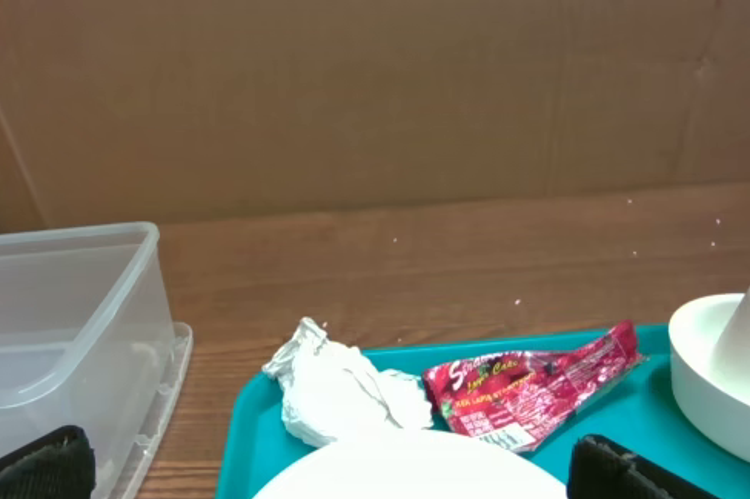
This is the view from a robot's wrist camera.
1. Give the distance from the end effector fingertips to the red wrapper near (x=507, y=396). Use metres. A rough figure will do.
0.24 metres
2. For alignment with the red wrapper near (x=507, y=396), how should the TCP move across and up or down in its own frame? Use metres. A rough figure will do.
Right 0.11 metres, down 0.13 metres
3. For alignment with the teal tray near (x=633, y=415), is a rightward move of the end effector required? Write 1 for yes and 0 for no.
1
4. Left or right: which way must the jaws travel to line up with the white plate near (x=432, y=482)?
Right
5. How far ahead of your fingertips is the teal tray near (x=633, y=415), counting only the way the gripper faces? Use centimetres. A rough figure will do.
16 centimetres
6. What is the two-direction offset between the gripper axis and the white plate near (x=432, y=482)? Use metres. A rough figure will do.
Right 0.05 metres, down 0.14 metres
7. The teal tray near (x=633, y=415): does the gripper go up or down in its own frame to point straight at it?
Down
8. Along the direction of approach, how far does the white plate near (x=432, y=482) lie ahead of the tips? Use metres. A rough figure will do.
0.11 metres
